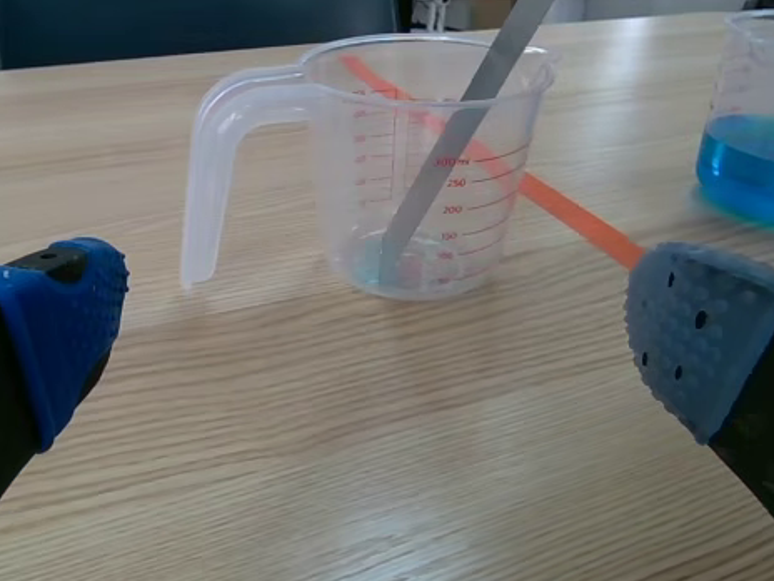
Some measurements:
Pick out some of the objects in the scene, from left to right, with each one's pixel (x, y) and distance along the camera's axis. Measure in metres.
- clear plastic measuring cup: [374, 107], 0.208 m
- orange strip: [621, 249], 0.303 m

